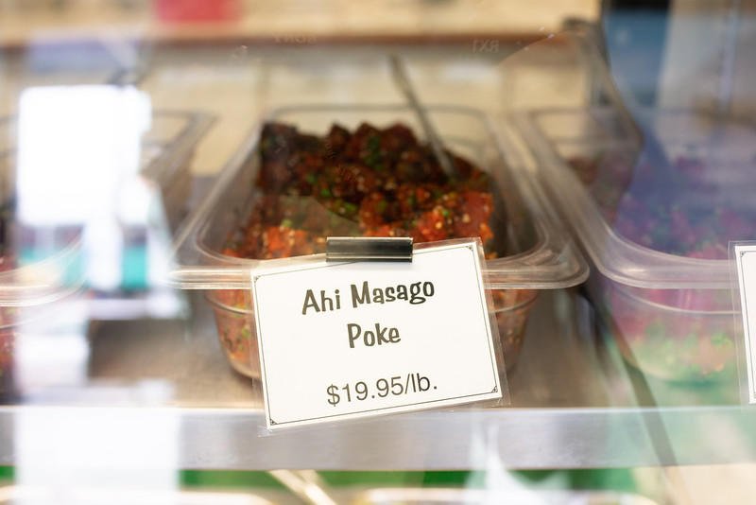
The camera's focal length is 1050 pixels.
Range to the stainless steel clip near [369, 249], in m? Approx. 0.398 meters
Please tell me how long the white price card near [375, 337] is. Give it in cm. Approx. 8.7 centimeters
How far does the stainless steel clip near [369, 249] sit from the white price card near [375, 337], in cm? Approx. 3.3 centimeters
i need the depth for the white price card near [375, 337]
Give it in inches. Approx. 15.5 inches
